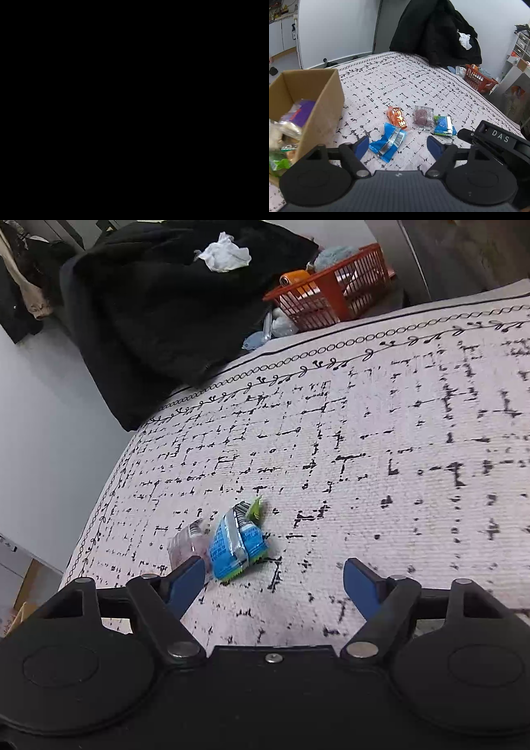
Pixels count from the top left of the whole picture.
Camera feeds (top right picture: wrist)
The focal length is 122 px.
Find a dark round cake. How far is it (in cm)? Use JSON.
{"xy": [423, 118], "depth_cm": 22.8}
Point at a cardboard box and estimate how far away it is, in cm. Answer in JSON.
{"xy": [323, 104], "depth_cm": 13.3}
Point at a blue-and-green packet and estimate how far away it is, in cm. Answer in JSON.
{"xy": [443, 126], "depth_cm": 21.9}
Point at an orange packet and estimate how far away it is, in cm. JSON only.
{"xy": [398, 118], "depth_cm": 22.2}
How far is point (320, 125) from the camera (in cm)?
12.4
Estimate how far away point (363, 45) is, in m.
1.270
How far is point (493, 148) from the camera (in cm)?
8.4
